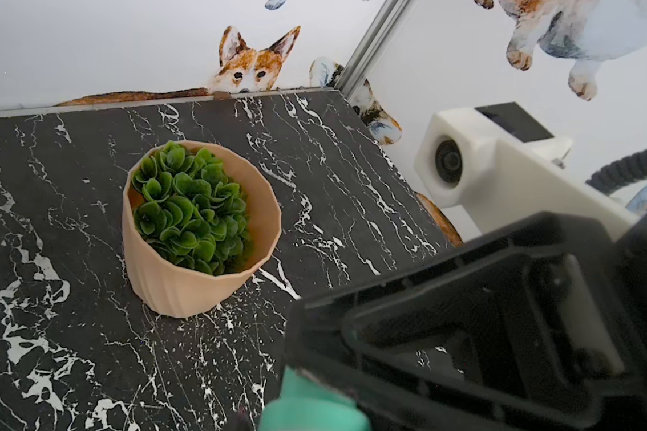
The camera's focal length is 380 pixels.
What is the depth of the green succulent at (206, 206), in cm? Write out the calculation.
Real size ≈ 10.0 cm
Opposite edges: (134, 216), (246, 201)
Size in the image = √((246 - 134)² + (216 - 201)²) = 113 px
Depth = focal length × real size / size in the image = 380 × 10.0 / 113 = 33.6 cm
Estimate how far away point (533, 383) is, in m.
0.099
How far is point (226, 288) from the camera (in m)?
0.324
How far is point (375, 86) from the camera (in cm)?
79.0
